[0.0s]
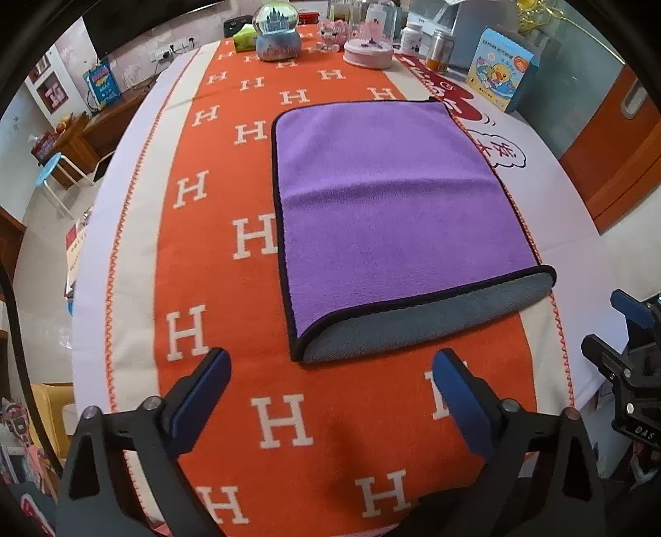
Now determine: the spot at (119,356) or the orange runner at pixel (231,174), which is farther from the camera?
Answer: orange runner at pixel (231,174)
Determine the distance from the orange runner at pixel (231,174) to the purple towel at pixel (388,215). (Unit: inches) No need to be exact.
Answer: 7
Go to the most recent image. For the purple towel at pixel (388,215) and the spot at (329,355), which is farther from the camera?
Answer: purple towel at pixel (388,215)
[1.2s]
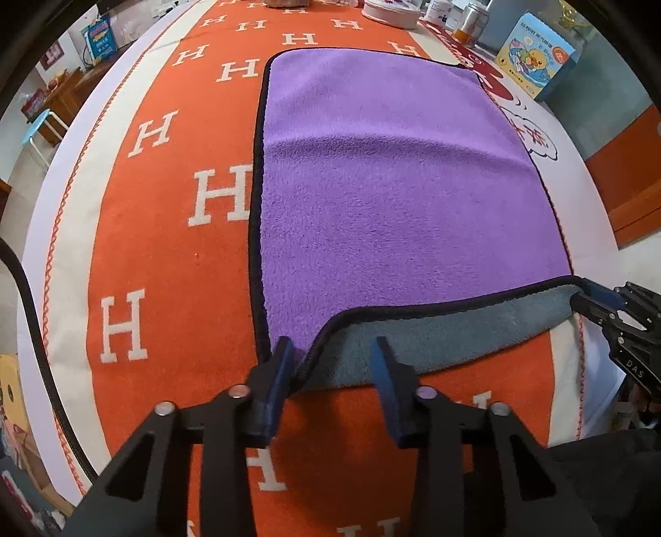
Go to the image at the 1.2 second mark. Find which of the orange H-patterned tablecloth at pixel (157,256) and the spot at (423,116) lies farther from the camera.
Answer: spot at (423,116)
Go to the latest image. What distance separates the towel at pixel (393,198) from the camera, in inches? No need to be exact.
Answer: 6
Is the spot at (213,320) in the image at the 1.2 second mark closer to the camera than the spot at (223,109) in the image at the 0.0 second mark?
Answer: Yep
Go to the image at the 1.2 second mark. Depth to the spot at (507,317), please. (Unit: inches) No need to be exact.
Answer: 6
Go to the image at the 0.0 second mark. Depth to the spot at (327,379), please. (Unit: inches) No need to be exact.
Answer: 8
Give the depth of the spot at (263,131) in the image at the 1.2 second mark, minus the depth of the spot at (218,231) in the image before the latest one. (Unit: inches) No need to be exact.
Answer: -3
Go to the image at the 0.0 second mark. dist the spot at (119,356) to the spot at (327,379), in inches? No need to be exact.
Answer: 9
